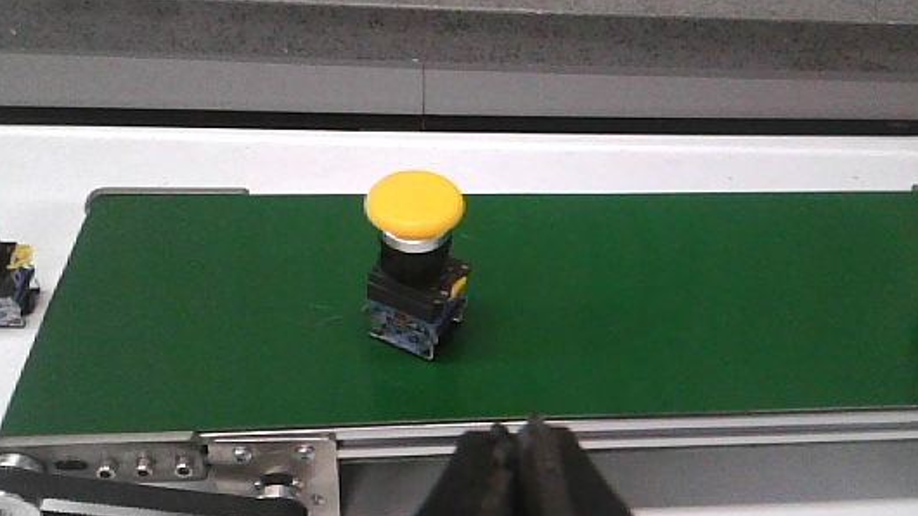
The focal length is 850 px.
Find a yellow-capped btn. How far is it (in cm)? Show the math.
Position in the image: (414, 309)
Endpoints: (418, 170), (418, 354)
Size in pixels = 354 − 170 = 184 px
Actual size ≈ 7.9 cm
Depth = focal length × actual size ÷ size in pixels = 850 × 7.9 ÷ 184 = 36.5 cm
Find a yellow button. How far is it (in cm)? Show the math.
Position in the image: (411, 205)
Endpoints: (366, 205), (463, 205)
Size in pixels = 463 − 366 = 97 px
Actual size ≈ 3.7 cm
Depth = focal length × actual size ÷ size in pixels = 850 × 3.7 ÷ 97 = 32.4 cm
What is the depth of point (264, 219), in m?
0.424
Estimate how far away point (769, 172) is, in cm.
60.0
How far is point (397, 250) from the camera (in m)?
0.331
